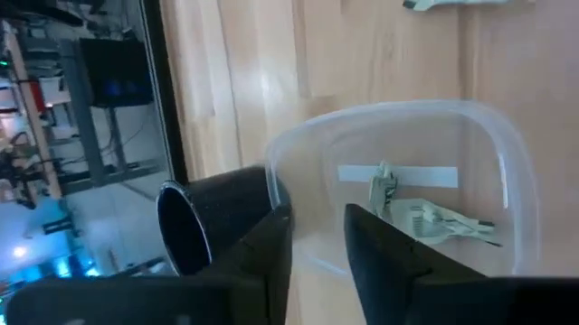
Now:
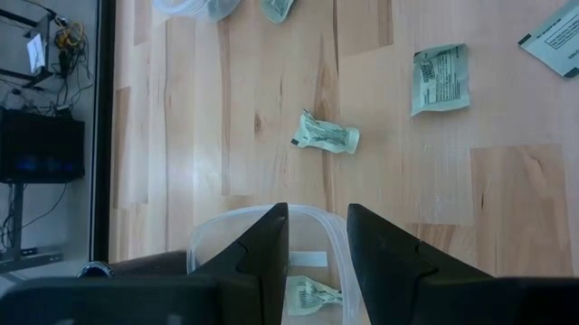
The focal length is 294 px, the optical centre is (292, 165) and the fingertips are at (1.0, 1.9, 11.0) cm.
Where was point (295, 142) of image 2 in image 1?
[410, 4]
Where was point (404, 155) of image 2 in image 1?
out of view
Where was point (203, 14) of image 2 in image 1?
out of view
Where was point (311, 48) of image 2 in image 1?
out of view
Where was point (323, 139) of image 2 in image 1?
out of view
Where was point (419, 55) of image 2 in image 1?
out of view
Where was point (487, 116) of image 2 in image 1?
out of view
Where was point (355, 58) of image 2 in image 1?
out of view
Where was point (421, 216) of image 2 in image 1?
out of view
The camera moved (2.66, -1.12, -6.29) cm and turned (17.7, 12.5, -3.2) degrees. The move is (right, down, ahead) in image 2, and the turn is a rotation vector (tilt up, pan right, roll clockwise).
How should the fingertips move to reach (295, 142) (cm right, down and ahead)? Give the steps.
In image 1: (410, 4)
Lens distortion: small
With the camera's turn undone = (410, 4) rotated by (-17.7, -12.5, 3.2) degrees = (337, 118)
Parallax in x = 337 - 295 = 42 px
Pixels from centre = 337 - 292 = 45 px
Depth = (focal length · move right - pixels from centre · move ahead) / parallax = (294 · 2.66 - 45 · (-6.29)) / 42 = (782.04 - (-283.05)) / 42 = 1065.09 / 42 = 25.4 cm
Right of the camera = (x - centre x) · depth / focal length = (295 - 292) · 25.4 / 294 = 0.3 cm
Down from the camera = (y - centre y) · depth / focal length = (142 - 165) · 25.4 / 294 = -2.0 cm
Offset = (right, down, depth) - fingertips = (0.3, -2.0, 25.4) - (1.0, 1.9, 11.0) = (-0.7, -3.9, 14.4) cm
Between the fingers? no
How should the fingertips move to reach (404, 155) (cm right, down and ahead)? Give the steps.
In image 1: out of view, so can't triangulate
Estimated depth ≈ 20.3 cm
Right of the camera = (x - centre x) · depth / focal length = (404 - 292) · 20.3 / 294 = 7.7 cm
Down from the camera = (y - centre y) · depth / focal length = (155 - 165) · 20.3 / 294 = -0.7 cm
Offset = (right, down, depth) - fingertips = (7.7, -0.7, 20.3) - (1.0, 1.9, 11.0) = (6.7, -2.6, 9.3) cm
Between the fingers? no
